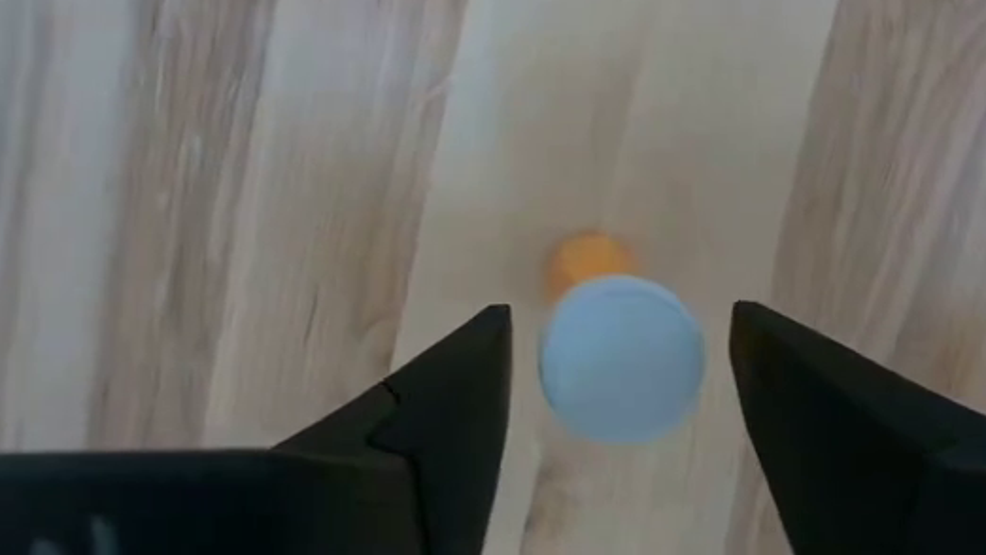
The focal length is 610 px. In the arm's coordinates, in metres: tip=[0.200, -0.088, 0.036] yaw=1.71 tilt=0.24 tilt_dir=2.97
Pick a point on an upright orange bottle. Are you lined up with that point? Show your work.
Upright orange bottle: at (618, 350)
Where the gripper would land: (622, 331)
Offset right in the image ≈ -0.004 m
Offset up in the image ≈ 0.002 m
Image right, in the arm's axes = (cos(yaw), sin(yaw)) = (cos(1.71), sin(1.71)) = (-0.139, 0.990)
Image up, in the arm's axes = (-sin(yaw), cos(yaw)) = (-0.990, -0.139)
Move = offset right * image right + offset up * image up = -0.004 * (-0.139, 0.990) + 0.002 * (-0.990, -0.139) = (-0.001, -0.004) m
Target = tip + move = (0.200, -0.088) + (-0.001, -0.004) = (0.199, -0.092) m
Distance to move = sqrt((-0.001)^2 + (-0.004)^2) = 0.004 m
Lined up (within 0.02 m)? 0.004 < 0.02, so yes
